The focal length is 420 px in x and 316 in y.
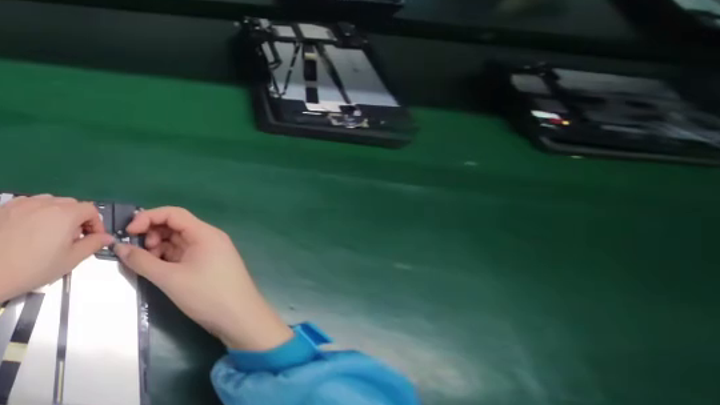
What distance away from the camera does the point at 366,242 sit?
0.526 meters

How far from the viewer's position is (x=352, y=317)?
18.78 inches

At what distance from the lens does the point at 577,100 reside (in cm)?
78.8

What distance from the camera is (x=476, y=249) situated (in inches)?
23.24

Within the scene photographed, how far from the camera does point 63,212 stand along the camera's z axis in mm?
277

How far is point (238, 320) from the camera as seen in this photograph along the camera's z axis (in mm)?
338

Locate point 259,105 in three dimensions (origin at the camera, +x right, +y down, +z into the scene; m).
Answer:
(-0.068, -0.135, 0.545)

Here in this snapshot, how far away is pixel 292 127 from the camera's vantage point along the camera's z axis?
545 mm

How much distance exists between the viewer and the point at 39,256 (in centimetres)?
25.6

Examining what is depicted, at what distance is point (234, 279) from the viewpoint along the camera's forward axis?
0.353 m
